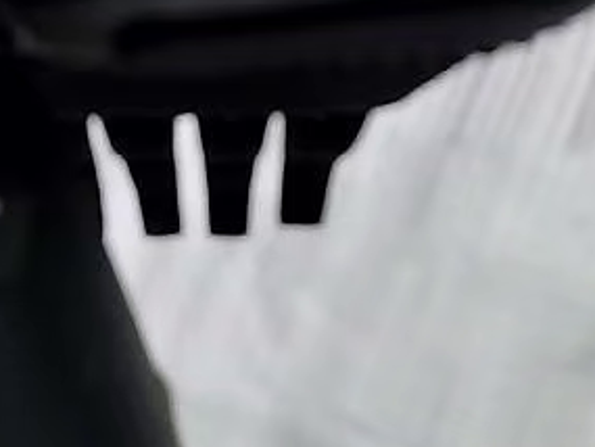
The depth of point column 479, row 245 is 65.2 cm.
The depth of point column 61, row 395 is 7.2 cm.
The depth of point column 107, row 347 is 7.7 cm.
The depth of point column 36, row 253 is 6.5 cm.
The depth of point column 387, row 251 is 66.9 cm.
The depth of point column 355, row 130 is 14.6 cm.
